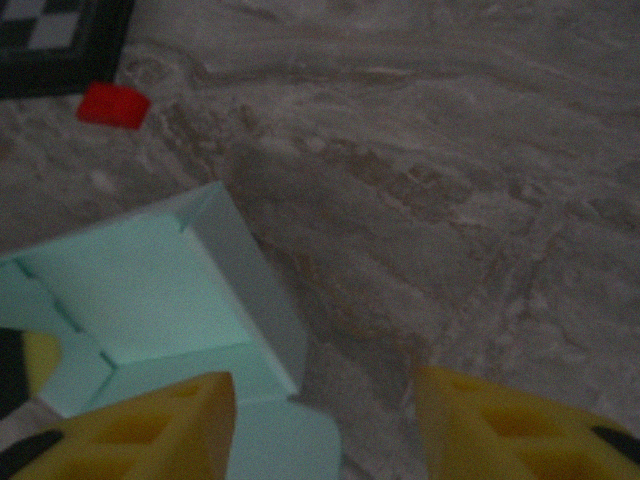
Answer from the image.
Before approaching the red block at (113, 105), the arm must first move 18.4 centimeters left and 3.4 centimeters up.
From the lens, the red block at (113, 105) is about 34.4 centimeters away.
